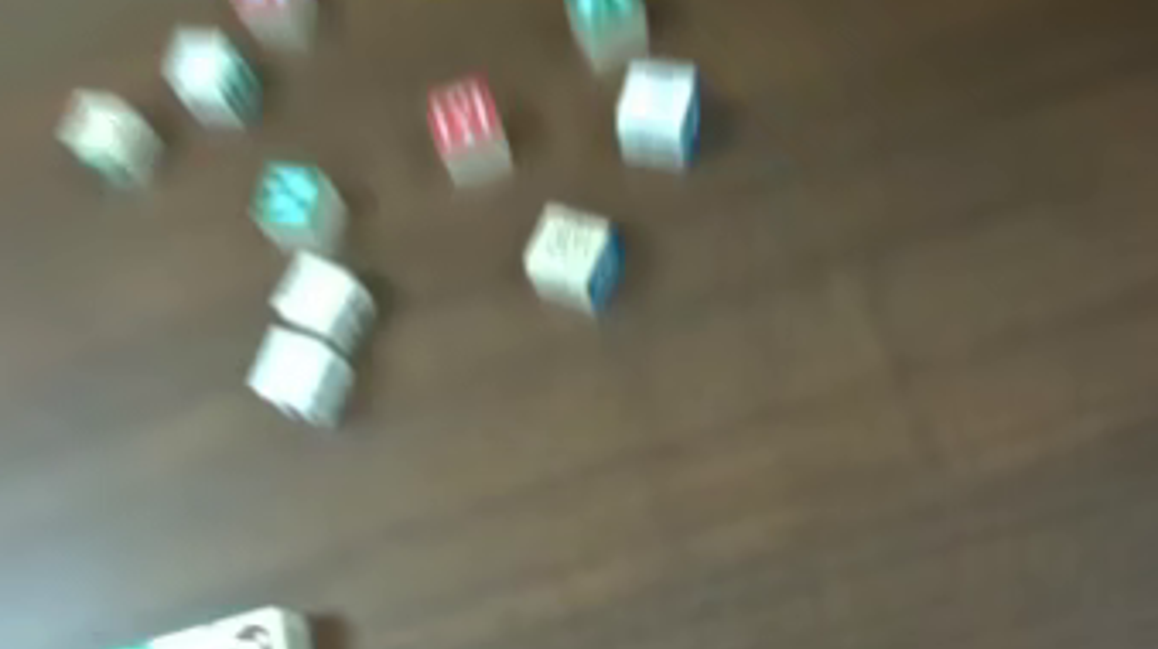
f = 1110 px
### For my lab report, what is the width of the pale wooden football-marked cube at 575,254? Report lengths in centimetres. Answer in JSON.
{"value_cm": 4.1}

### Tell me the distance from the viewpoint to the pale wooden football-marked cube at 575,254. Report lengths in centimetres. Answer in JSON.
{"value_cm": 48.1}

